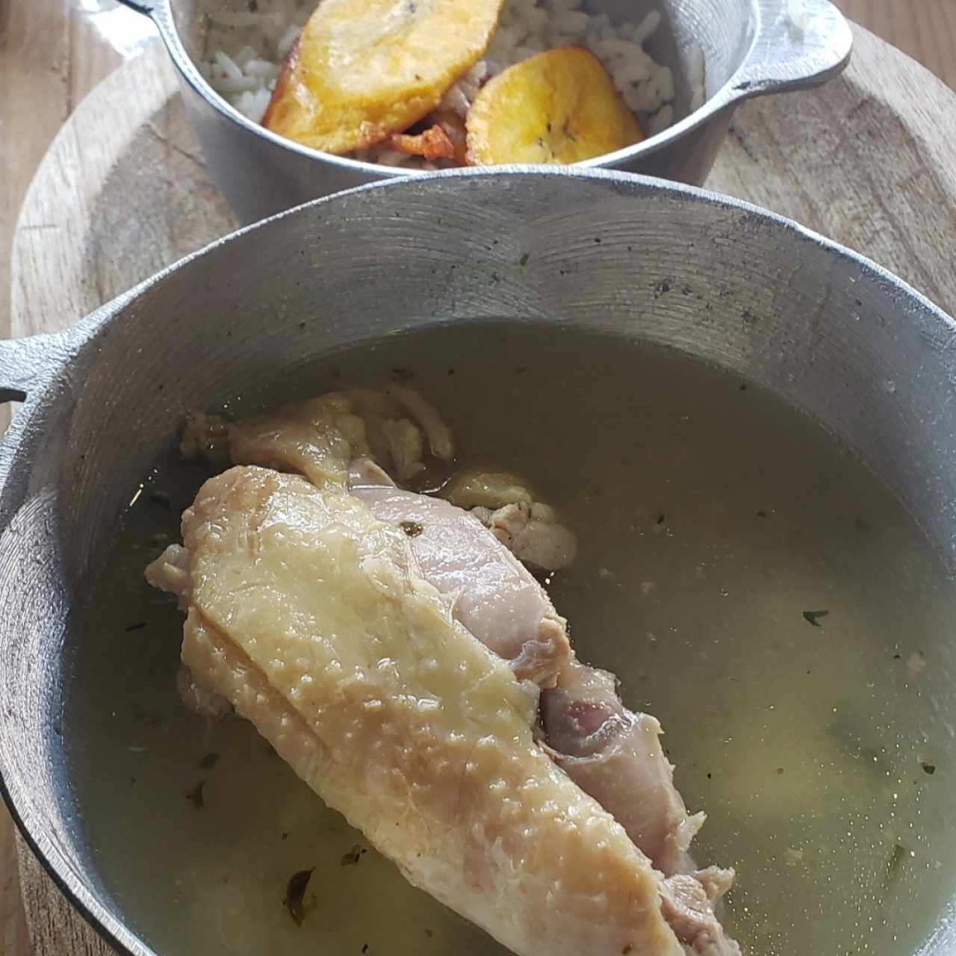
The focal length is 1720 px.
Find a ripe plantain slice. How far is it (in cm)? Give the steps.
Location: (550, 112)
Endpoints: (466, 123), (622, 101)
Size in pixels = sqrt((622 - 466)^2 + (123 - 101)^2) = 158 px
Physical size: about 4.3 cm
Depth = focal length * physical size / size in pixels = 1720 * 4.3 / 158 = 46.8 cm
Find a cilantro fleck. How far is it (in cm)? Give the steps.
Location: (297, 896)
Endpoints: (296, 925), (299, 870)
Size in pixels = sqrt((299 - 296)^2 + (925 - 870)^2) = 55 px
Physical size: about 1.0 cm
Depth = focal length * physical size / size in pixels = 1720 * 1.0 / 55 = 31.3 cm
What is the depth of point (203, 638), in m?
0.32
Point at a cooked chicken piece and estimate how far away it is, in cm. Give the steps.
Location: (345, 435)
Endpoints: (231, 443), (448, 429)
Size in pixels = sqrt((448 - 231)^2 + (443 - 429)^2) = 217 px
Physical size: about 4.7 cm
Depth = focal length * physical size / size in pixels = 1720 * 4.7 / 217 = 37.3 cm
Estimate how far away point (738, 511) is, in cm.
37.8
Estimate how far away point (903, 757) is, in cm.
34.5
